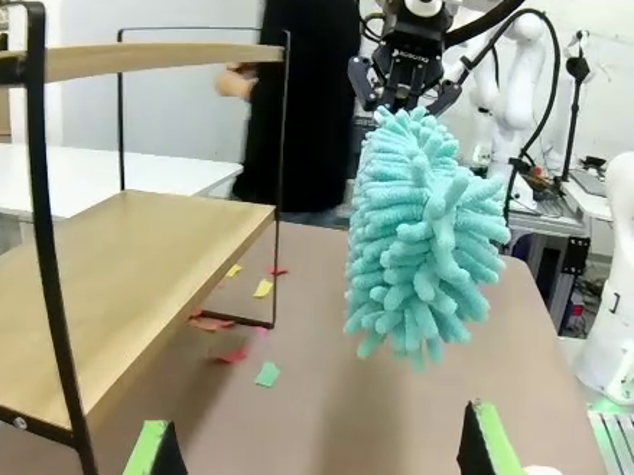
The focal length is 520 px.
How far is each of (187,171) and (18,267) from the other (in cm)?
99.7

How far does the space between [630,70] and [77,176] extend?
11.065ft

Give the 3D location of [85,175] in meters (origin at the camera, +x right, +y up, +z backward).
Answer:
(-0.602, 0.169, -1.276)

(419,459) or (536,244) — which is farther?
(536,244)

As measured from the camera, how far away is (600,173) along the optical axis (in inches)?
93.99

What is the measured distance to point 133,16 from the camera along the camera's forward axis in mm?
2104

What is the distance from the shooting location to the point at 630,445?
66.0 centimetres

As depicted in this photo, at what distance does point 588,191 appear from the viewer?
2015mm

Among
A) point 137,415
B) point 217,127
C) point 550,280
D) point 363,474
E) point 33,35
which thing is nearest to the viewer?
point 33,35

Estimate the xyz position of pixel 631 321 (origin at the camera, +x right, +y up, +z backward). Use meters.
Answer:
(0.519, -0.129, -0.745)

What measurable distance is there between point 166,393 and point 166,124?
2240 millimetres

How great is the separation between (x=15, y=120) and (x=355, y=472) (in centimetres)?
197.6

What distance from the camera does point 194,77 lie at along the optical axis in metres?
2.748

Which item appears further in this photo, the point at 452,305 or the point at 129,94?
the point at 129,94

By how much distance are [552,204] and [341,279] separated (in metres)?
1.474

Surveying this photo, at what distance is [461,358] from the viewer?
0.620m

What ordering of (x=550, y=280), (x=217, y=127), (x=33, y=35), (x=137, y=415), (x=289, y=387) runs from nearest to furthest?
1. (x=33, y=35)
2. (x=137, y=415)
3. (x=289, y=387)
4. (x=550, y=280)
5. (x=217, y=127)

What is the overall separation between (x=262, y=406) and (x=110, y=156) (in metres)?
1.184

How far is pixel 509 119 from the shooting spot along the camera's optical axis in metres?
1.785

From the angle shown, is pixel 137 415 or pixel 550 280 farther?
pixel 550 280

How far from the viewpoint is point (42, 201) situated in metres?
0.184

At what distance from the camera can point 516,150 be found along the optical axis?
183.1 centimetres

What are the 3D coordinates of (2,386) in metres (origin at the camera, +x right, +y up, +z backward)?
(-0.176, -0.082, -0.248)
